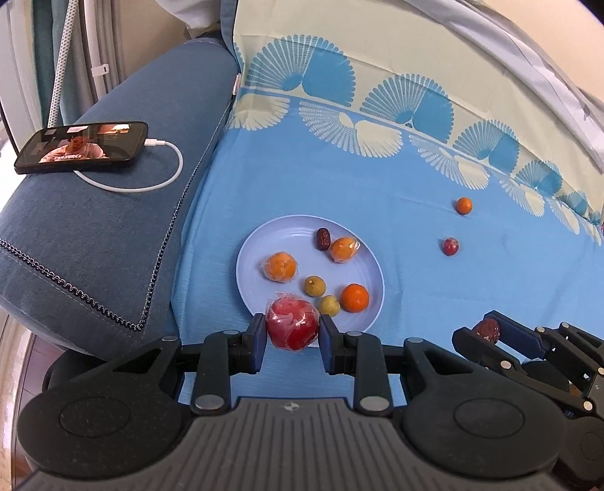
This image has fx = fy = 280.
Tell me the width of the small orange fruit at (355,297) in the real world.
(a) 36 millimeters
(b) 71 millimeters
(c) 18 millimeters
a
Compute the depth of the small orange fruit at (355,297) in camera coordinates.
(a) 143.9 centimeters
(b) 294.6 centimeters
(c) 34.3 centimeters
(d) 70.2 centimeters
c
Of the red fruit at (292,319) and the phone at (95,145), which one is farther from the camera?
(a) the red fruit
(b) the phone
b
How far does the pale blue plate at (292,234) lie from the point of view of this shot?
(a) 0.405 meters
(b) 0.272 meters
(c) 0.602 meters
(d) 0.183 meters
a
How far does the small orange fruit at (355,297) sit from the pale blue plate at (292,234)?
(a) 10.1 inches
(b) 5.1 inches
b
